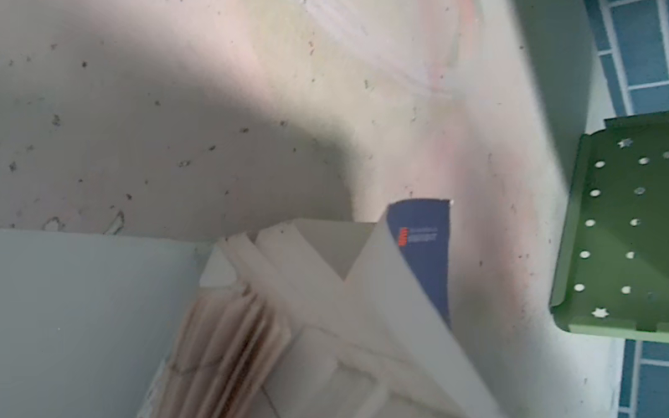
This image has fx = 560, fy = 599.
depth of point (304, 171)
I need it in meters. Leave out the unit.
0.221
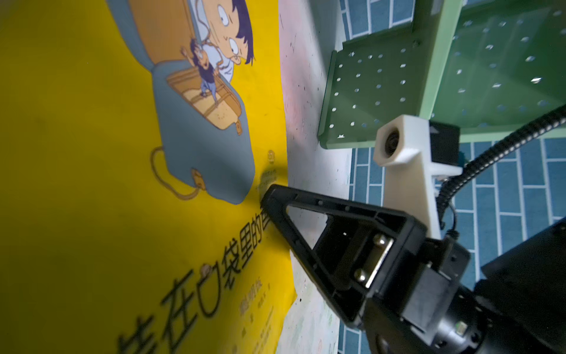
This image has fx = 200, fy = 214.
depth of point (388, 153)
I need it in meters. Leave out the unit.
0.145
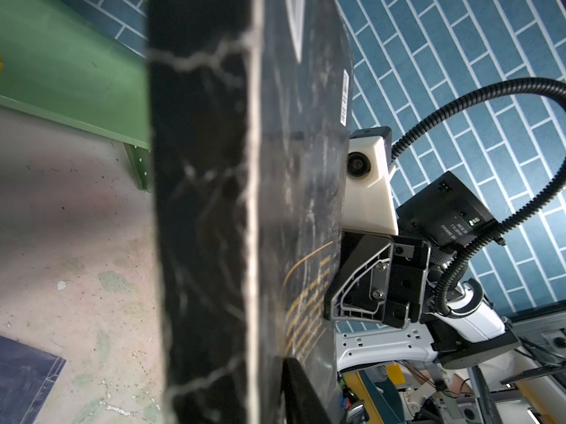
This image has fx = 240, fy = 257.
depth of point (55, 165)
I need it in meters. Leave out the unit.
0.315
